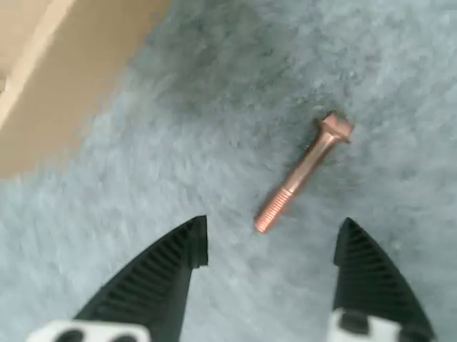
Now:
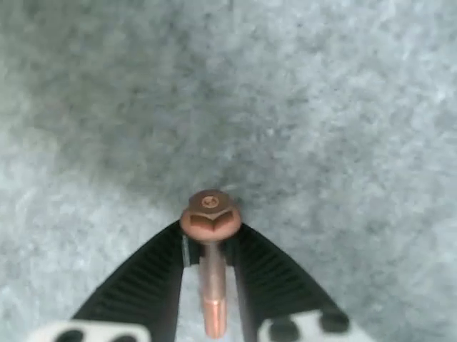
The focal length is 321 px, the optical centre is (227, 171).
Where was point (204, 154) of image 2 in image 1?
[298, 81]
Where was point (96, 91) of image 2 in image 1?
[243, 18]
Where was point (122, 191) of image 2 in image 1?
[231, 94]
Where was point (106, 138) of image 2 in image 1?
[236, 52]
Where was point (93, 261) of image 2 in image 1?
[187, 145]
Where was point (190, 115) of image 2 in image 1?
[298, 50]
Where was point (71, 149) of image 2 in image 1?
[209, 53]
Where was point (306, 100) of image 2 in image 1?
[379, 60]
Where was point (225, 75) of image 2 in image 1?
[331, 28]
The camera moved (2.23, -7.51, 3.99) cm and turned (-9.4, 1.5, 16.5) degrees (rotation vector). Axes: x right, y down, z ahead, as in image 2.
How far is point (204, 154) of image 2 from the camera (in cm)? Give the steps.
In image 1: (298, 81)
Lens distortion: small
Corrected for the turn = (298, 81) rotated by (9.4, -1.5, -16.5) degrees = (256, 5)
Parallax in y = 5 - 154 = -149 px
Pixels from centre = 5 - 171 = -166 px
Depth = (focal length * move down - pixels from centre * move ahead) / parallax = (321 * (-7.51) - (-166) * 3.99) / (-149) = (-2410.71 - (-662.34)) / (-149) = -1748.37 / (-149) = 11.7 cm
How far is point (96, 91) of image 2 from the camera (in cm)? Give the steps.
In image 1: (243, 18)
Lens distortion: small
Corrected for the turn = (243, 18) rotated by (9.4, -1.5, -16.5) degrees = (179, -49)
Parallax in y = -49 - 91 = -140 px
Pixels from centre = -49 - 171 = -220 px
Depth = (focal length * move down - pixels from centre * move ahead) / parallax = (321 * (-7.51) - (-220) * 3.99) / (-140) = (-2410.71 - (-877.8)) / (-140) = -1532.91 / (-140) = 10.9 cm
